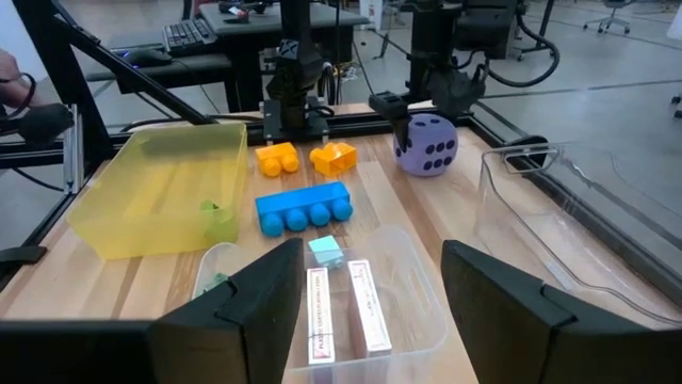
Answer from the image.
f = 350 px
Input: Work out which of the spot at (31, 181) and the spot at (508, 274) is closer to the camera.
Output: The spot at (508, 274) is the nearer one.
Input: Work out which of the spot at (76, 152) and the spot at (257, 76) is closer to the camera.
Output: The spot at (76, 152) is the nearer one.
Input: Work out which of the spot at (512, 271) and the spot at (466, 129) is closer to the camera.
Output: The spot at (512, 271) is the nearer one.
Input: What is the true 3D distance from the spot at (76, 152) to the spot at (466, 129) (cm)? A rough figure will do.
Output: Straight line: 72cm.
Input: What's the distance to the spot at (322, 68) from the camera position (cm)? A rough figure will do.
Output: Depth: 64cm.
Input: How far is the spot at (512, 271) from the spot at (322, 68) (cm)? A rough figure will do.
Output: It comes to 61cm.
